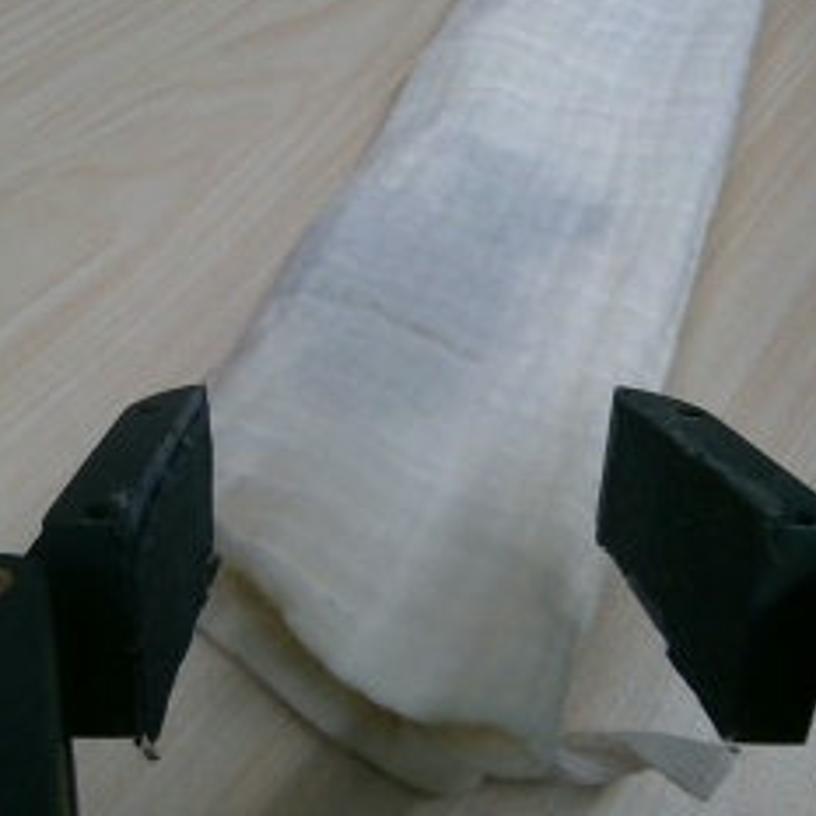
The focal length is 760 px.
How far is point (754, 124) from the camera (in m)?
0.193
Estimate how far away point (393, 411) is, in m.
0.144
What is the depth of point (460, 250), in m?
0.165
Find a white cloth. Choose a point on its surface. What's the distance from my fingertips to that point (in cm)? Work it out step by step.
Where the fingertips would meet: pixel (408, 446), depth ≈ 11.4 cm
White cloth: pixel (481, 295), depth ≈ 15.9 cm
Forward = object depth - fingertip depth = 15.9 - 11.4 = 4.5 cm
Right of the fingertips ≈ 1.9 cm
Down from the fingertips ≈ -2.8 cm
Total distance = √(forward² + right² + down²) = √(4.5² + 1.9² + (-2.8)²) = 5.6 cm
